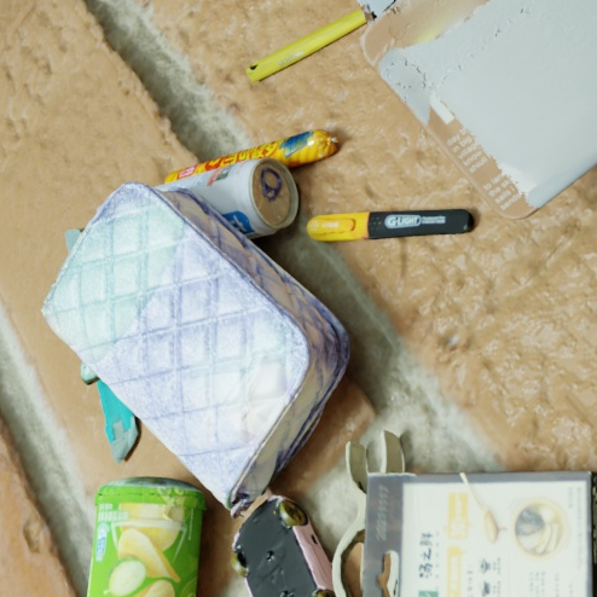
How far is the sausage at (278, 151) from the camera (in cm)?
78.8
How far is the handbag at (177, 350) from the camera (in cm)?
70.5
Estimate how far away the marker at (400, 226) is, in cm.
70.3
